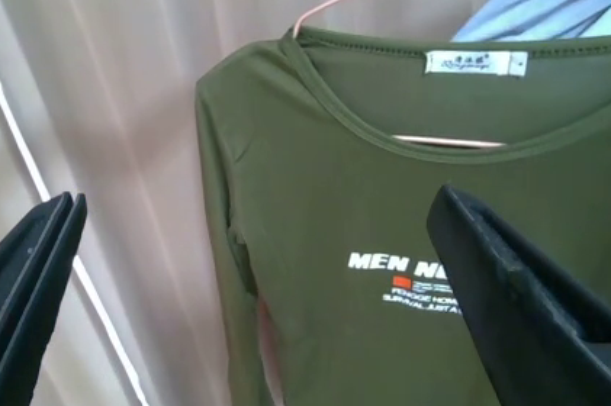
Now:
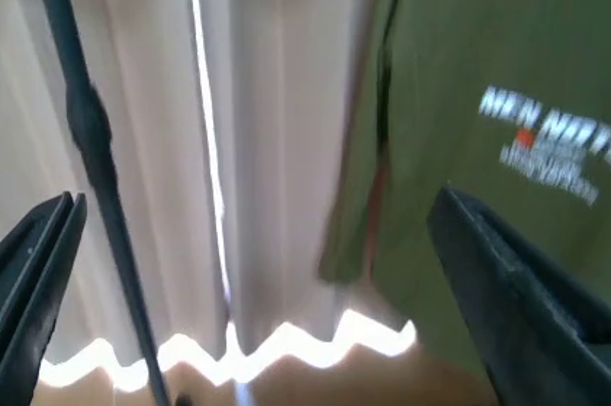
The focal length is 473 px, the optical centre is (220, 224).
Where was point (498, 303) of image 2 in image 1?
on the gripper
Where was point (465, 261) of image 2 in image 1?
on the gripper
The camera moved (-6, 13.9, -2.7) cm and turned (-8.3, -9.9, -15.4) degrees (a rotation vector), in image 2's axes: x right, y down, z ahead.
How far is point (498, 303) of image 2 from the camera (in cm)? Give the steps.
In image 1: it moves with the camera, so can't triangulate
Depth ≈ 11.4 cm
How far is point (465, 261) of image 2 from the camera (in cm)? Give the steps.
In image 1: it moves with the camera, so can't triangulate
Depth ≈ 12.5 cm
